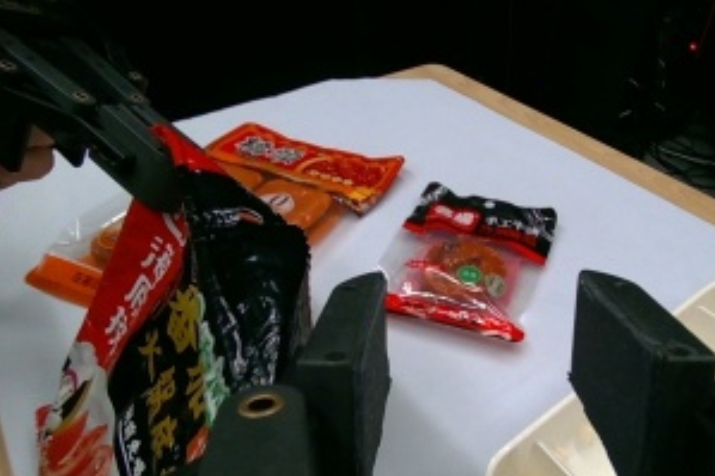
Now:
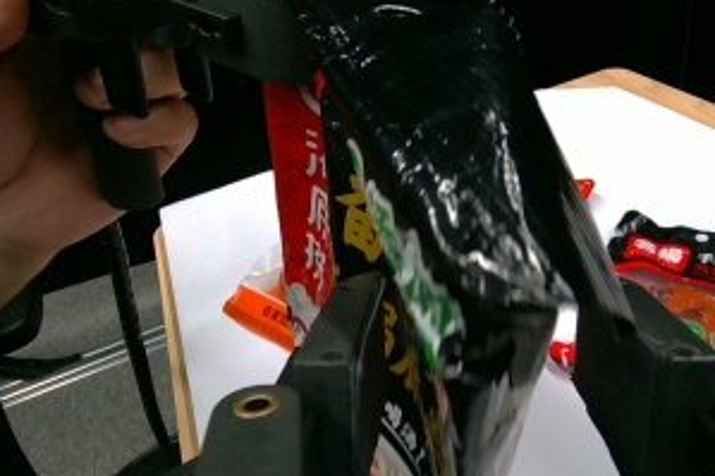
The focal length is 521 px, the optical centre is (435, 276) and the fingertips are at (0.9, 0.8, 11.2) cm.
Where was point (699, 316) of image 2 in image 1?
[478, 263]
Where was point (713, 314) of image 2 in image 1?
[490, 262]
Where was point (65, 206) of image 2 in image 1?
out of view
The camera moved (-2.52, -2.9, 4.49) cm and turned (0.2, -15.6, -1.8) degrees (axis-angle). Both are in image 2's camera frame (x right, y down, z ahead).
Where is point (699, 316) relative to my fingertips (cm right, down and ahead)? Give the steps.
Same point in image 1: (478, 263)
Lens distortion: small
Without the rotation = (478, 263) rotated by (-0.2, 15.6, 1.8) degrees = (628, 268)
Parallax in x = 628 − 699 = -71 px
Pixels from centre = 628 − 435 = 193 px
Depth = (focal length × move right − pixels from centre × move ahead) ÷ parallax = (521 × (-2.52) − 193 × 4.49) ÷ (-71) = (-1312.92 − 866.57) ÷ (-71) = -2179.49 ÷ (-71) = 30.7 cm
Right of the camera ≈ 15.7 cm
Down from the camera ≈ 2.4 cm
Offset = (right, down, depth) − fingertips = (15.7, 2.4, 30.7) − (0.9, 0.8, 11.2) = (14.8, 1.6, 19.5) cm
Between the fingers? no
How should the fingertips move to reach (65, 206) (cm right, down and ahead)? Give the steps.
Same point in image 1: out of view, so can't triangulate
Depth by eye ≈ 22.6 cm
Right of the camera ≈ -16.2 cm
Down from the camera ≈ -3.1 cm
Offset = (right, down, depth) − fingertips = (-16.2, -3.1, 22.6) − (0.9, 0.8, 11.2) = (-17.1, -3.9, 11.4) cm
Between the fingers? no
